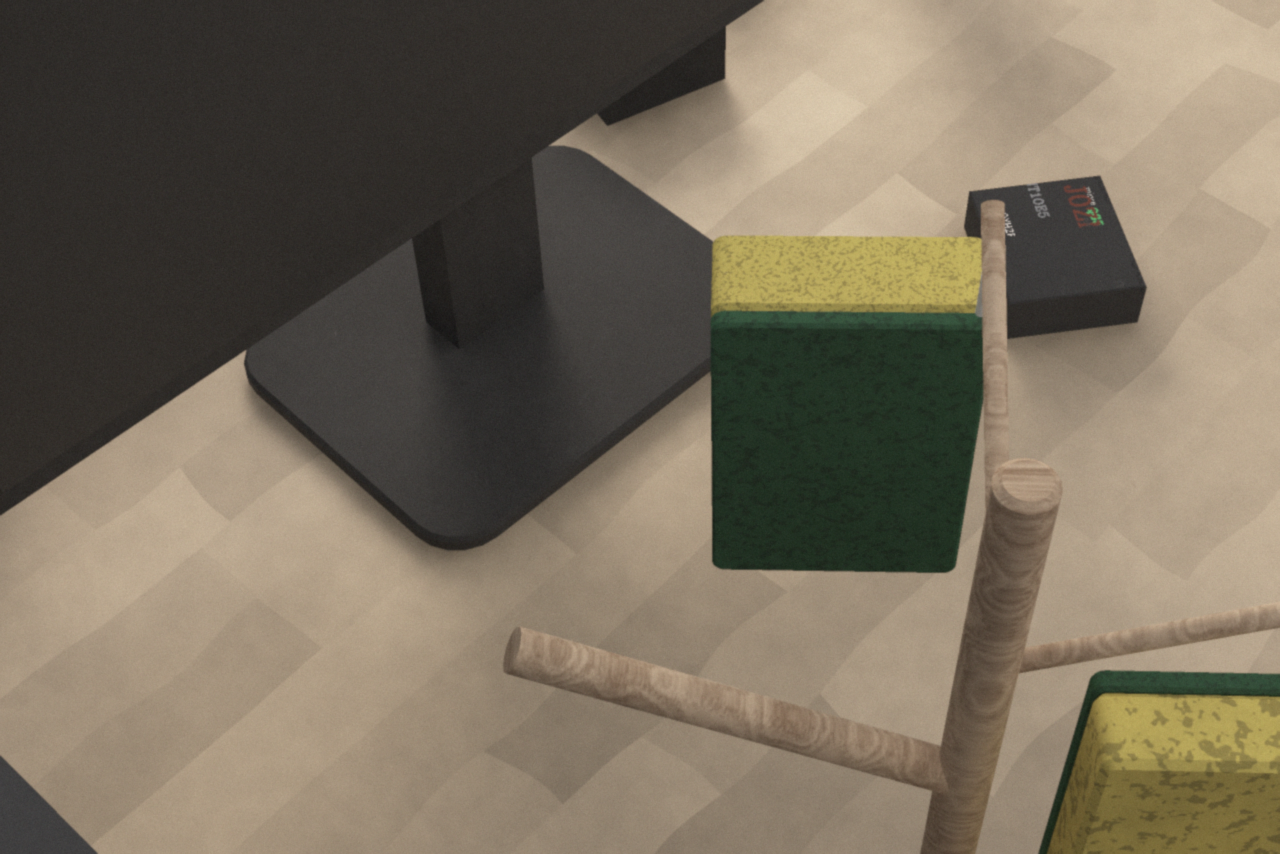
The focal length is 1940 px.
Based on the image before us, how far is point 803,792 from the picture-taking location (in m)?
0.791

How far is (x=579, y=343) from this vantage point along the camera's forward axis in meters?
0.932

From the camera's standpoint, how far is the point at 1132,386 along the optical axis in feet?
3.016

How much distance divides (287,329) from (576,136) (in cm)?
19.8

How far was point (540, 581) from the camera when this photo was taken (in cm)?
85.9

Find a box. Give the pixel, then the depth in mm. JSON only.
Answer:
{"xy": [1063, 257], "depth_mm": 936}

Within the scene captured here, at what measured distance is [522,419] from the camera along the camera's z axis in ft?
2.964

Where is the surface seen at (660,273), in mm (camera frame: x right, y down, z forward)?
(10, -76, 959)

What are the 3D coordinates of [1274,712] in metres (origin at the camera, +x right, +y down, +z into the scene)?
(0.153, 0.069, 0.469)

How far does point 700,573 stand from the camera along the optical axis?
0.859 metres

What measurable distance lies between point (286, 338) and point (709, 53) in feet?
0.917

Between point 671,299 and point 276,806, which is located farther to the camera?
point 671,299

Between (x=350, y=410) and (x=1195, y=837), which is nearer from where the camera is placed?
(x=1195, y=837)

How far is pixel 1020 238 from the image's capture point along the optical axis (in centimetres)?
94.4

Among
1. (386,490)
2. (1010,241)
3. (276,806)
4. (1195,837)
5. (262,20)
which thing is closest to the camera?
(1195,837)

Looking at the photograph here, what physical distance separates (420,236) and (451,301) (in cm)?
3.5

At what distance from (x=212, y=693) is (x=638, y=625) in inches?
7.25

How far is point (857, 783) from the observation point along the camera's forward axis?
0.793 meters
